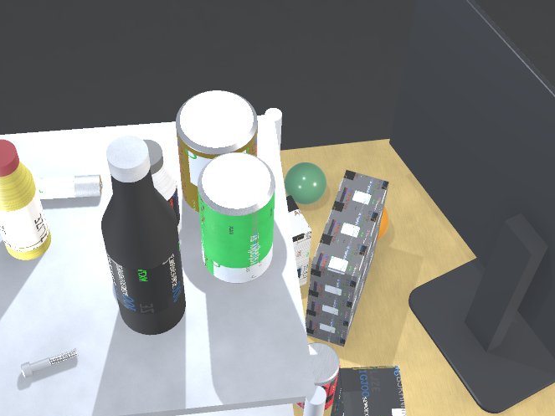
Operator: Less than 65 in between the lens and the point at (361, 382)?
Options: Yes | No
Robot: Yes
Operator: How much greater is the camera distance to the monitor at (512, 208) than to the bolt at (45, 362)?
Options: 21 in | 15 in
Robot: 15 in
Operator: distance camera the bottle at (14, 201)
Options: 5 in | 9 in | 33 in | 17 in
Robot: 33 in
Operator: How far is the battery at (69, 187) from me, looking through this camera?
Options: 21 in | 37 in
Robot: 37 in
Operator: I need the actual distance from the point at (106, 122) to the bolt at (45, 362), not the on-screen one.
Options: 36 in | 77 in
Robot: 77 in
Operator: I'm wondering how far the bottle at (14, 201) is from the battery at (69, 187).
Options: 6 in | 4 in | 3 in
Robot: 4 in
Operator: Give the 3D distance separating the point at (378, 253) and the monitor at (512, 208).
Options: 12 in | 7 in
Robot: 12 in
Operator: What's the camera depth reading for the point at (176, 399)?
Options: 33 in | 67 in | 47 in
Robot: 33 in
